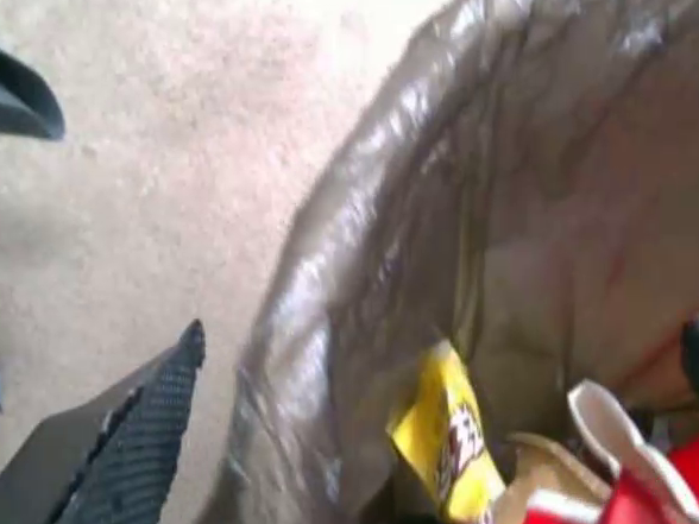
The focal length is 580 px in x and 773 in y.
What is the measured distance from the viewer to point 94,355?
404 mm

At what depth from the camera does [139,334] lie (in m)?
0.41

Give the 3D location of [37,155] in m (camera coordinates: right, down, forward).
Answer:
(-0.231, -0.059, 0.454)

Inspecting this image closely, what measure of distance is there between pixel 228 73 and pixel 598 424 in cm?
36.6

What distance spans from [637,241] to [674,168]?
2.9 centimetres

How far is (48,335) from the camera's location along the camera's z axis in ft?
1.34

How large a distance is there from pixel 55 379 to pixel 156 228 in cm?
10.3

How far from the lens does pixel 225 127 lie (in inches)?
18.42

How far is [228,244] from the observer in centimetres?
43.5

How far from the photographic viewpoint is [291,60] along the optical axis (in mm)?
492

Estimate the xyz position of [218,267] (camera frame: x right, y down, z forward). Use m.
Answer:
(-0.094, 0.004, 0.429)

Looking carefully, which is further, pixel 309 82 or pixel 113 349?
pixel 309 82

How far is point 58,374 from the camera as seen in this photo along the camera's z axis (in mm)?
399

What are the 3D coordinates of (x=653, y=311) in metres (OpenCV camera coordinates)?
(0.122, 0.015, 0.224)

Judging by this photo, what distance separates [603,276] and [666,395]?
0.06 meters

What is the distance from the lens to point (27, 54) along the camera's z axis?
0.49 metres

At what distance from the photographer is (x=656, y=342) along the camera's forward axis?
0.751ft

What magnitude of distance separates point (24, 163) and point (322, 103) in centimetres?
22.4

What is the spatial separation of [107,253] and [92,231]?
0.02 m
